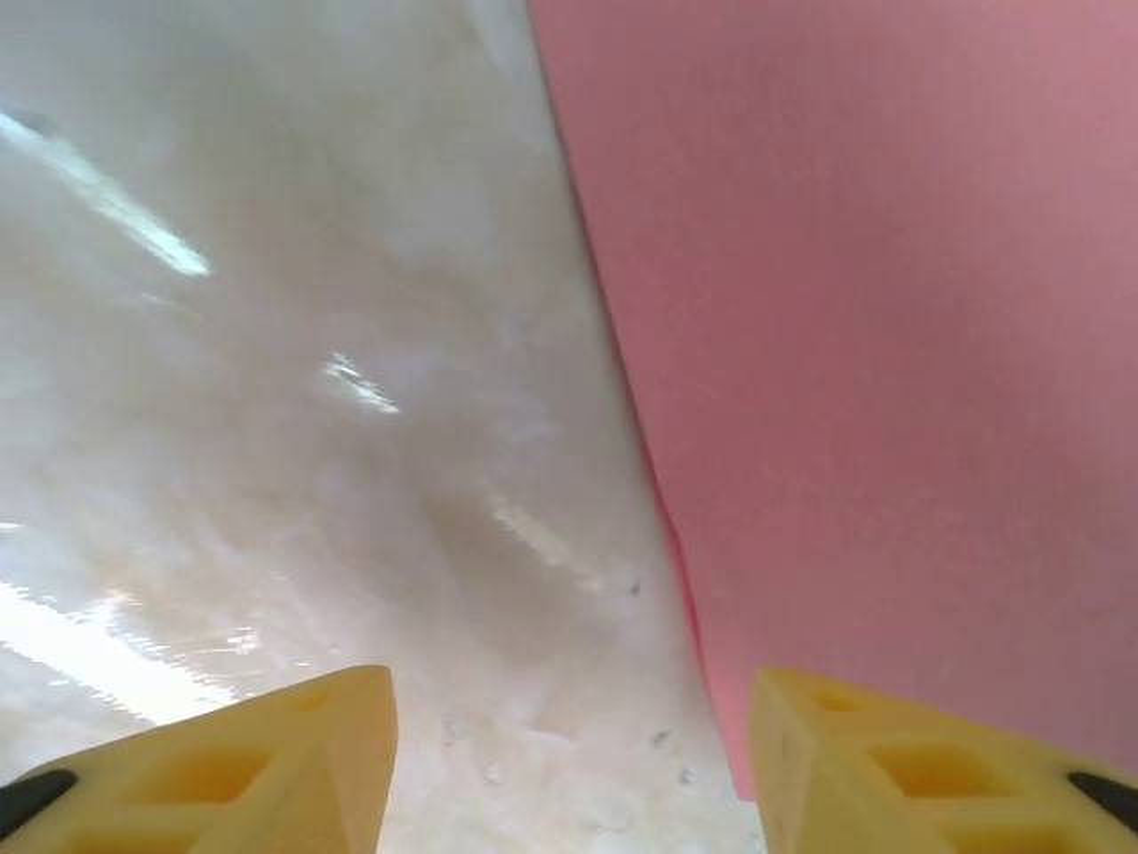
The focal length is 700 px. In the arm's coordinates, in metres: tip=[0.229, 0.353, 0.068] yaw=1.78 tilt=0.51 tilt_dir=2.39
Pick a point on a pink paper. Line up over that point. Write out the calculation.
Pink paper: at (863, 209)
Where the gripper would land: (451, 556)
Error right in the image ~ 0.096 m
Error up in the image ~ 0.075 m
Image right, in the arm's axes = (cos(yaw), sin(yaw)) = (cos(1.78), sin(1.78)) = (-0.208, 0.978)
Image up, in the arm's axes = (-sin(yaw), cos(yaw)) = (-0.978, -0.208)
Move = error right * image right + error up * image up = 0.096 * (-0.208, 0.978) + 0.075 * (-0.978, -0.208) = (-0.093, 0.078) m
Target = tip + move = (0.229, 0.353) + (-0.093, 0.078) = (0.136, 0.431) m
Length of the move = sqrt((-0.093)**2 + 0.078**2) = 0.121 m
Lined up before the move (within 0.02 m)? 0.121 >= 0.02, so no
